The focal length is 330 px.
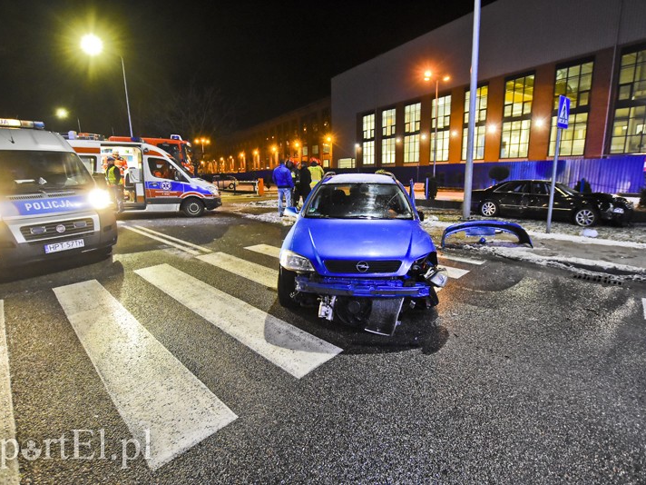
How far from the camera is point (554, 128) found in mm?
25720

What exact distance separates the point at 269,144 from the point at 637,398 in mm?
82860

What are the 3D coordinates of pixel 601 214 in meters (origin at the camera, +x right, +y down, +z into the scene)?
(8.19, -0.81, 9.35)

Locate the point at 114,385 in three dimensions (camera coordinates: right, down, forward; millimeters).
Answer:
(-1726, 1190, 2842)

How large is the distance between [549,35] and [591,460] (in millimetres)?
32642

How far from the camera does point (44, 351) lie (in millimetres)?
3394

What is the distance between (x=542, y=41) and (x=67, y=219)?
32.7 meters

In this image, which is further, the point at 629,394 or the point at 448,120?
the point at 448,120

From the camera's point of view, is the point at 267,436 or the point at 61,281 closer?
the point at 267,436

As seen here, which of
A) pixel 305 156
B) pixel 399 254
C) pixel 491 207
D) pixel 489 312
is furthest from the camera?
pixel 305 156

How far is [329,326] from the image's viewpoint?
3.77 meters

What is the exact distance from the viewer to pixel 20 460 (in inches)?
83.8

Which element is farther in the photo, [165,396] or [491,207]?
[491,207]

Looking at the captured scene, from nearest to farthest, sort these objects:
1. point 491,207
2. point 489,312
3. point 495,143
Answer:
point 489,312
point 491,207
point 495,143

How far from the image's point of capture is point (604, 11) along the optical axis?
855 inches

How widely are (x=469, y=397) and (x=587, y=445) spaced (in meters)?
0.74

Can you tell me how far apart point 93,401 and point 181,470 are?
1.13 metres

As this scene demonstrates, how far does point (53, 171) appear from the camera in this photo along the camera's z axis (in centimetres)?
638

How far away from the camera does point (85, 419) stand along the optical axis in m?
2.47

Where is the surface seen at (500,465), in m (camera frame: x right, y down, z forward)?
(1.06, 1.33, 1.93)

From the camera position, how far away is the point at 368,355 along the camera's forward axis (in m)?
3.17

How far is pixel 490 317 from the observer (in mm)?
3934

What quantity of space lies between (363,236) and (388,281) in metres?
0.65
